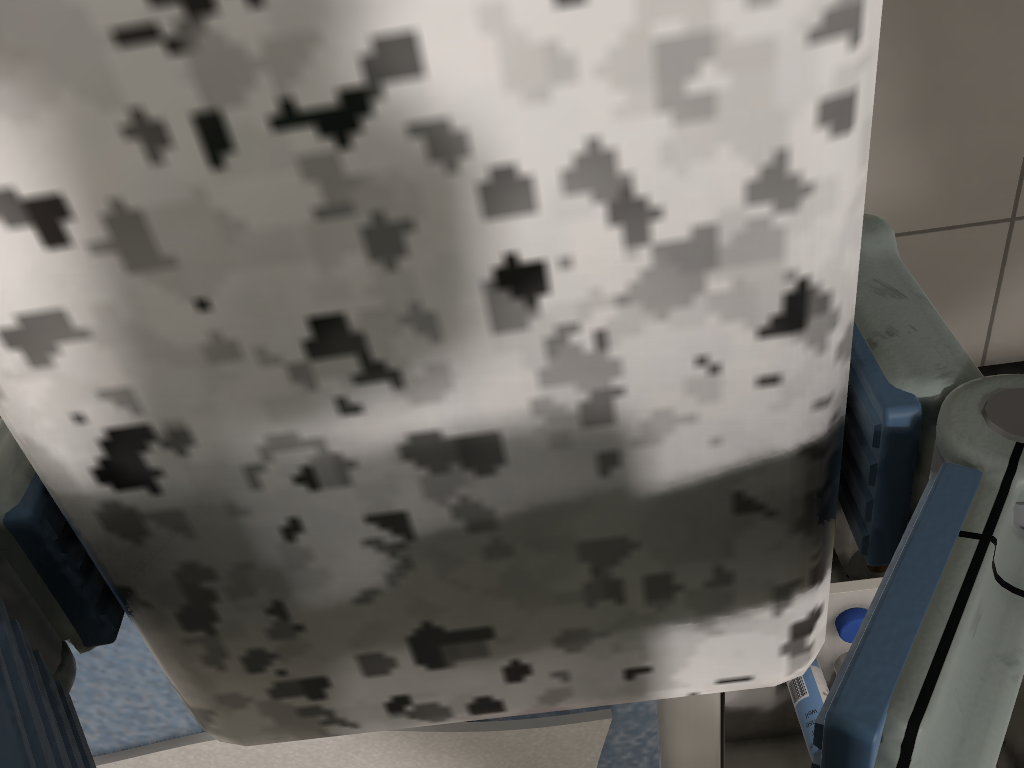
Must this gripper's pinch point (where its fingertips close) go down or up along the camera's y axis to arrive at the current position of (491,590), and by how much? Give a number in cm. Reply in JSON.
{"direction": "down", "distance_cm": 2.8}

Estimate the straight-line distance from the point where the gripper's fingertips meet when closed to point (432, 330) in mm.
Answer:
46

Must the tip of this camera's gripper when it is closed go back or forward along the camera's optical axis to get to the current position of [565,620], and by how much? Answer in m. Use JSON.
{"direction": "back", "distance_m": 0.022}

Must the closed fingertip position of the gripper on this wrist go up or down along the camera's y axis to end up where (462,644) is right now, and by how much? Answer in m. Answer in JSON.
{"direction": "down", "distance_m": 0.035}

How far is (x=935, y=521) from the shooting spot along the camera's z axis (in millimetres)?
75

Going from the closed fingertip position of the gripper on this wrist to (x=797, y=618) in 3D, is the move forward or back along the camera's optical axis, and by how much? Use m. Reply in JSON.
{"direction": "back", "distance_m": 0.020}

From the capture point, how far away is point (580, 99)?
68mm

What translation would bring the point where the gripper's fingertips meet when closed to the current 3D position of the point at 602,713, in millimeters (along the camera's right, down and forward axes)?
(42, 135, 235)

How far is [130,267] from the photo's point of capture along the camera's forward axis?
7.6cm

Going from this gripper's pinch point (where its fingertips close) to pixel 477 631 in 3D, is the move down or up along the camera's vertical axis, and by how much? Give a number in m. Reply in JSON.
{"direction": "down", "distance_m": 0.033}

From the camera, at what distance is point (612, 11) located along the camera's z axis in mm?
65

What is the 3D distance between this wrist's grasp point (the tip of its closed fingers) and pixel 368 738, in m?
0.279

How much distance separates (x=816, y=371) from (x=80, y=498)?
0.073m

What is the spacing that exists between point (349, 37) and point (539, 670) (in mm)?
76

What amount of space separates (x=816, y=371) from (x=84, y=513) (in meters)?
0.074

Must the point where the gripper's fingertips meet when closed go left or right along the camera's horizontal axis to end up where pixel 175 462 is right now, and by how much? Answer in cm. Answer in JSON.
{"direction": "left", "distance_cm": 2.6}

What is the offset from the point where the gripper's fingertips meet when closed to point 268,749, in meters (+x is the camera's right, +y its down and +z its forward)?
(-0.090, 0.149, 0.236)

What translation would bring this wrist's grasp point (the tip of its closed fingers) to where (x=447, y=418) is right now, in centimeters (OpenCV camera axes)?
(0.0, 0.8, -4.0)

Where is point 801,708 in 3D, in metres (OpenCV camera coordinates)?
(0.338, 0.379, 1.069)

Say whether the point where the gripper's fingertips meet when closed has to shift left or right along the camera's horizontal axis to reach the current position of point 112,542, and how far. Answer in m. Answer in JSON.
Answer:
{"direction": "left", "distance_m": 0.036}
